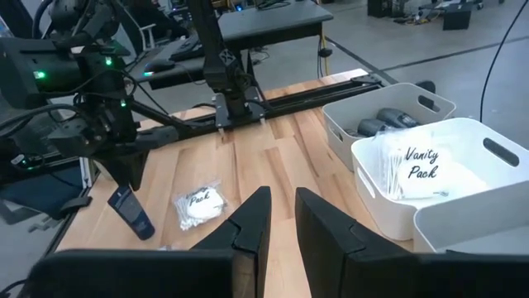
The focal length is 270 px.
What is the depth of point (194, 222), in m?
0.433
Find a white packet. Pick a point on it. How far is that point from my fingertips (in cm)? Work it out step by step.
Where the fingertips would meet: at (288, 196), depth: about 10.9 cm
White packet: at (201, 205), depth: about 44.7 cm
Ahead = object depth - fingertip depth = 44.7 - 10.9 = 33.8 cm
Right of the fingertips: about -11.2 cm
Down from the fingertips: about 7.3 cm
Distance = sqrt(ahead^2 + right^2 + down^2) = sqrt(33.8^2 + (-11.2)^2 + 7.3^2) = 36.3 cm
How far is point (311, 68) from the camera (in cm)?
324.9
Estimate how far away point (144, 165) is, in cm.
42.6
